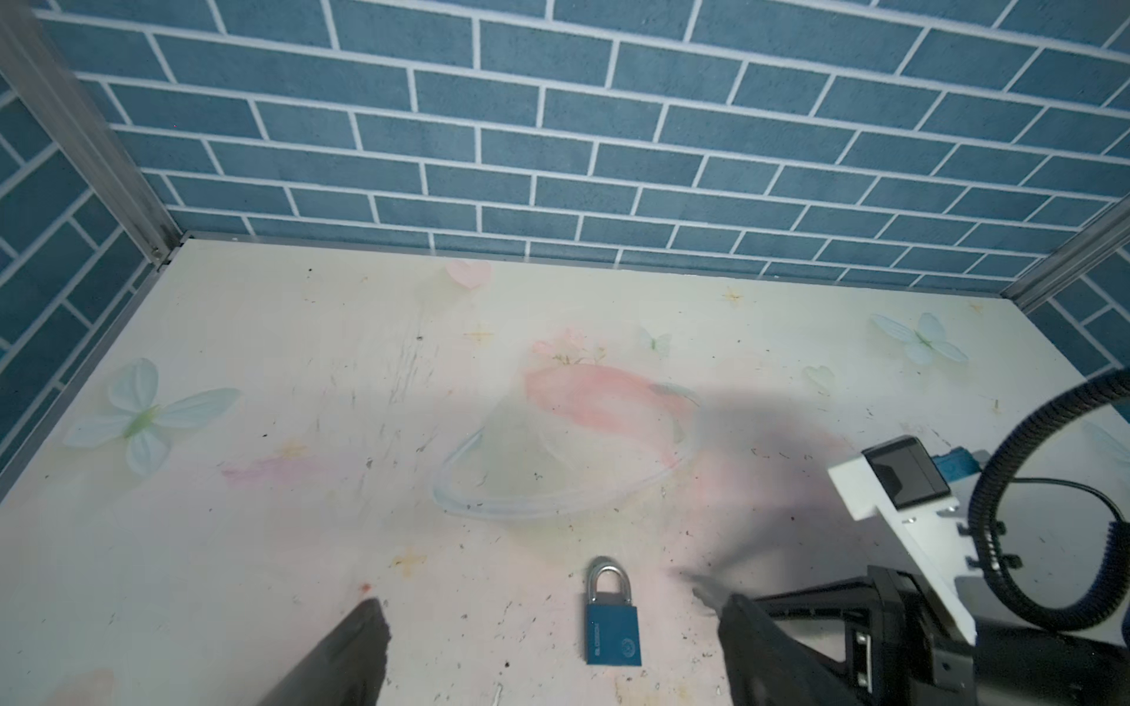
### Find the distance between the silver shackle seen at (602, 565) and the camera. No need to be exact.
About 31 cm.

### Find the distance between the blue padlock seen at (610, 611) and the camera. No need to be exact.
About 28 cm.

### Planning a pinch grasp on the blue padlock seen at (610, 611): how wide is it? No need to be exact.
4 cm or so.

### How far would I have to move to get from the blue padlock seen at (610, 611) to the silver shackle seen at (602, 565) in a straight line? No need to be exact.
approx 3 cm

